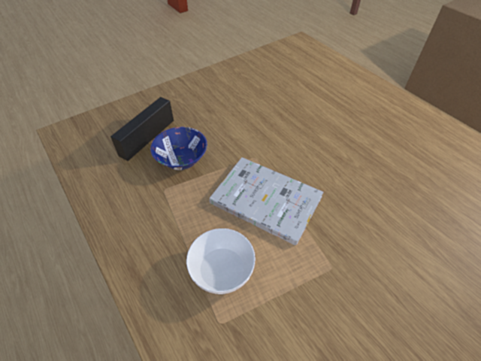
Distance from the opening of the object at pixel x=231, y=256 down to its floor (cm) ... 3.9
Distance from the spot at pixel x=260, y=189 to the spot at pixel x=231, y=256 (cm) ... 15.3
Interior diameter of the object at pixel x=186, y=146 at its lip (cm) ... 11.7
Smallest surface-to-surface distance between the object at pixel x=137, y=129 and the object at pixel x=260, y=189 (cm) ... 22.2
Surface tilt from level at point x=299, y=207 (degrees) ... 0
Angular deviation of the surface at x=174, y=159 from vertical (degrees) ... 90
